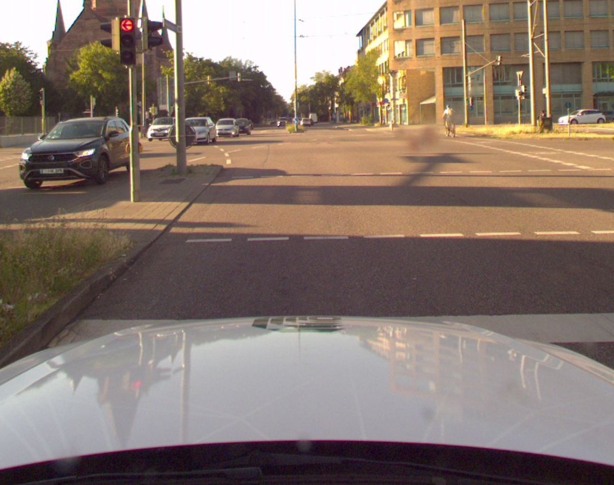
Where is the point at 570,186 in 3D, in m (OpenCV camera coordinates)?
(4.96, -1.07, 10.46)

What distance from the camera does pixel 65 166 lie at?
11.9 meters

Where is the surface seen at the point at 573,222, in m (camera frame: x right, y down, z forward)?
(3.47, -0.29, 7.37)

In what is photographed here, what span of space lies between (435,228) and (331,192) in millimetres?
3277

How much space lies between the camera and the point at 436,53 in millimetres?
61312

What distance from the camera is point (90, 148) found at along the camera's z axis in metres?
12.2

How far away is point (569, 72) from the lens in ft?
198

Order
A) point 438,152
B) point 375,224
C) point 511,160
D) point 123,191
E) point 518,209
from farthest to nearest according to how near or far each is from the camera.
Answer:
point 438,152 → point 511,160 → point 123,191 → point 518,209 → point 375,224

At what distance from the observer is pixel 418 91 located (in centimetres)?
7334

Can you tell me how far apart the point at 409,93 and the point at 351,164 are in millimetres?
62968

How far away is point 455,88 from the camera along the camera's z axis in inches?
2454

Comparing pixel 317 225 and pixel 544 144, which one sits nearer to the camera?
pixel 317 225

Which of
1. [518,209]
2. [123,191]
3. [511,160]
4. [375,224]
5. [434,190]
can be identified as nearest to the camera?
[375,224]

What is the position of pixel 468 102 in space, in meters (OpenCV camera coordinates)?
(17.42, -14.80, 57.46)

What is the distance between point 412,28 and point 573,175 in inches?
2173

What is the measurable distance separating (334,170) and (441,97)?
174ft

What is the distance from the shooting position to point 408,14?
61558 mm

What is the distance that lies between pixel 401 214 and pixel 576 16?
62.8 meters

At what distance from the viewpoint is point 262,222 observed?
7.84 meters

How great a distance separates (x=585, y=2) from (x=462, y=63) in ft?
48.9

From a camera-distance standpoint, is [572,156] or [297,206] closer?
[297,206]

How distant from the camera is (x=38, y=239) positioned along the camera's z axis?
5.42 meters

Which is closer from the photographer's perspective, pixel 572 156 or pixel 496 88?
pixel 572 156
